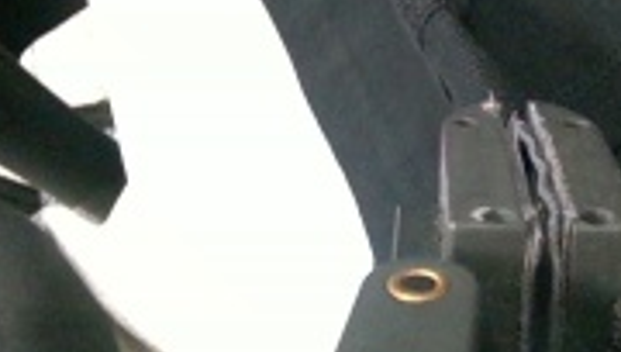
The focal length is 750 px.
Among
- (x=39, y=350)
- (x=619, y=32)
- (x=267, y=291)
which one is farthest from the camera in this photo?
(x=39, y=350)

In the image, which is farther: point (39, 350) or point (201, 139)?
point (39, 350)

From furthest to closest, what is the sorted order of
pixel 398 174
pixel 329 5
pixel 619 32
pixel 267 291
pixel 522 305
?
pixel 329 5, pixel 267 291, pixel 398 174, pixel 619 32, pixel 522 305

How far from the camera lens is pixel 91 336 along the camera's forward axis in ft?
1.101

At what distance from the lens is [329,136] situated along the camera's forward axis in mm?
210

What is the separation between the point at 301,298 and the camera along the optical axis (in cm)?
19.8

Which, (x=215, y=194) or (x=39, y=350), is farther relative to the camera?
(x=39, y=350)

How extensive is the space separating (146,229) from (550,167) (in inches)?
7.17

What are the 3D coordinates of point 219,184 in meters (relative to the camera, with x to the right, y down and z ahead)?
(-0.027, 0.002, 0.237)

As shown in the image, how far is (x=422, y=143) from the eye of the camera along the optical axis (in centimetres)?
18.4

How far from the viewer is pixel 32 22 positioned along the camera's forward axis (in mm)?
1507

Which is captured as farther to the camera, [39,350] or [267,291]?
[39,350]

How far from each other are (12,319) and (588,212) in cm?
30.8

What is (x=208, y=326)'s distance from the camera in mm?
218

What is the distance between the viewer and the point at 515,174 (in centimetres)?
8.7

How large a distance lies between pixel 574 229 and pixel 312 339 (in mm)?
124

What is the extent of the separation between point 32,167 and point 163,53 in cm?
29.1

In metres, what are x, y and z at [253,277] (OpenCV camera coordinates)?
(-0.014, 0.027, 0.212)

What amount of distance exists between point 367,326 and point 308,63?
0.546ft

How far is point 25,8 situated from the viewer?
1.481 meters

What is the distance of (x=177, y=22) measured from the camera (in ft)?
0.936

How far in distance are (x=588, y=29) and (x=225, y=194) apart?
11.9 centimetres

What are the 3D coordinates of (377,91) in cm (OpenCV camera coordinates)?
(1.8, -2.3, 20.1)
